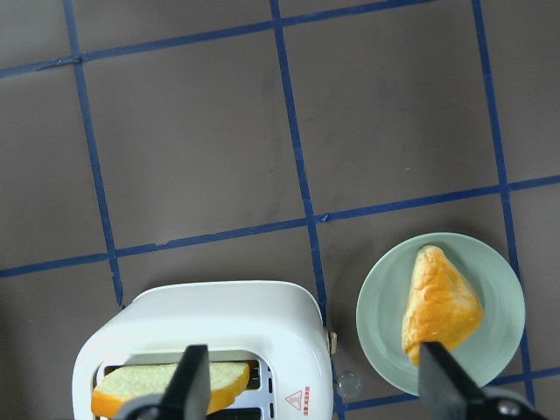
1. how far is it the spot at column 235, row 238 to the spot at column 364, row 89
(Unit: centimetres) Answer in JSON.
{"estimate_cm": 23.7}
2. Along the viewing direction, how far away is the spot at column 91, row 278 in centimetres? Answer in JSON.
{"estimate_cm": 49.6}
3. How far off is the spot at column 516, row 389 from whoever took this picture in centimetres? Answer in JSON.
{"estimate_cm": 50.6}
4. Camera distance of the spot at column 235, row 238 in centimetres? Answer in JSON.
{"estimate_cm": 49.4}
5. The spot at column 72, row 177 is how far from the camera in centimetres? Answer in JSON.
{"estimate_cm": 48.8}
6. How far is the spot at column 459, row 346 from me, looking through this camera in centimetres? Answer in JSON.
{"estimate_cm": 49.3}
